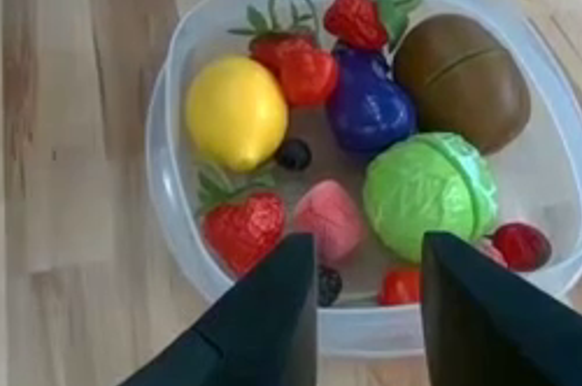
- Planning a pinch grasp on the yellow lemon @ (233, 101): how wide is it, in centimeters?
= 4.6
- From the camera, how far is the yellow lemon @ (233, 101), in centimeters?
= 30.6
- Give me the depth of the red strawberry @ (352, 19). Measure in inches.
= 13.1
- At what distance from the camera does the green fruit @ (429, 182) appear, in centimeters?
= 29.0
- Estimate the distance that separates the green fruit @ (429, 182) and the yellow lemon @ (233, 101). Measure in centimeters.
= 8.4
